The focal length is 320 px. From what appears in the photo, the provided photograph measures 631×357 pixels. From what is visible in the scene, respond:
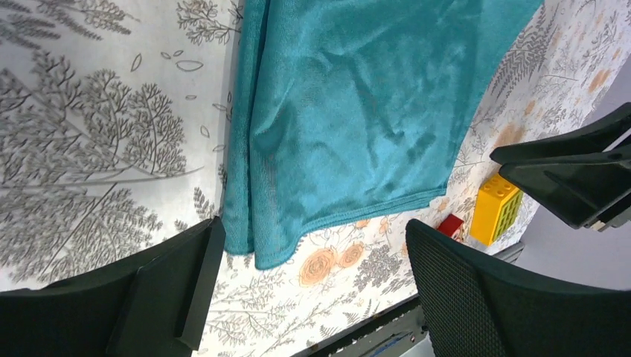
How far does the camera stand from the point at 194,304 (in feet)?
0.371

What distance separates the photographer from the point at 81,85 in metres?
0.120

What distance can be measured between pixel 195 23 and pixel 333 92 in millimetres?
86

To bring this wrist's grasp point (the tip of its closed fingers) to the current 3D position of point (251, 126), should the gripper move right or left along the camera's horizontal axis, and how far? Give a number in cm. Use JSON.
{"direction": "left", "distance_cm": 3.1}

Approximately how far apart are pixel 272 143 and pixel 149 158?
0.198ft

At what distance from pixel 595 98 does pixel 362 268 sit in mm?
566

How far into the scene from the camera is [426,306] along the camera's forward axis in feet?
0.388

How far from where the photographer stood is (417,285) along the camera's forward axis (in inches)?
5.08

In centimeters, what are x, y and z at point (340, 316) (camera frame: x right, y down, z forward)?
(2.5, 14.5, 34.4)

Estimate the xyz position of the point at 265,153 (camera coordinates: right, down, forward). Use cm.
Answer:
(-2.8, -1.5, 17.0)

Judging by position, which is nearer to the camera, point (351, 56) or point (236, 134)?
point (236, 134)

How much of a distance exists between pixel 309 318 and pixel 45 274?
0.721 feet

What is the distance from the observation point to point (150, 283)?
8.4 centimetres

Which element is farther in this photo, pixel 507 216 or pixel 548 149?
pixel 507 216

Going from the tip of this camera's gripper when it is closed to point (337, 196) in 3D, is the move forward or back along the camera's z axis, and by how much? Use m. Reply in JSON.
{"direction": "forward", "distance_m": 0.090}

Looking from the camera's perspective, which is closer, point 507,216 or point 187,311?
point 187,311

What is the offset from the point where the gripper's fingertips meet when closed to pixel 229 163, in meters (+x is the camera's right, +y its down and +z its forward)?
(-0.045, -0.029, 0.022)

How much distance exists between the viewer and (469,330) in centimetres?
8.5

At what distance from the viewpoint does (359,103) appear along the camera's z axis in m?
0.209

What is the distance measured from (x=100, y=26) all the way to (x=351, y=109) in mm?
137

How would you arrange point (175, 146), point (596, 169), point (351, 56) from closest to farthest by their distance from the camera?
point (175, 146) < point (351, 56) < point (596, 169)

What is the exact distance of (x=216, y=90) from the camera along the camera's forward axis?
152mm

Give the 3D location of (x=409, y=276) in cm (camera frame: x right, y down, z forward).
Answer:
(12.0, 12.2, 41.3)

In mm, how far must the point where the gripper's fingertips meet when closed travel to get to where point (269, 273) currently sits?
107

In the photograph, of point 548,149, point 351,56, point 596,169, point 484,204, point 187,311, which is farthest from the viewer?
point 484,204

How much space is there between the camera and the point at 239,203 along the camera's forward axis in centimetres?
17.9

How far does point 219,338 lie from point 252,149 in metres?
0.158
